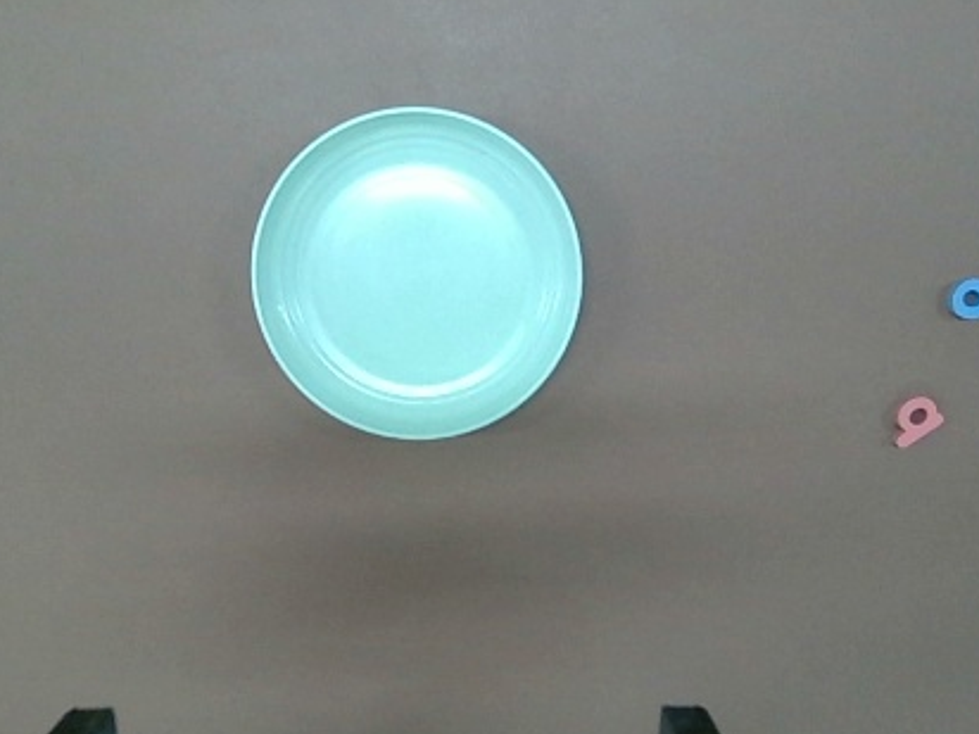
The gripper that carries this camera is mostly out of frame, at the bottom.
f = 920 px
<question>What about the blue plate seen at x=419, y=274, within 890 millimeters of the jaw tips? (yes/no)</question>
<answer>yes</answer>
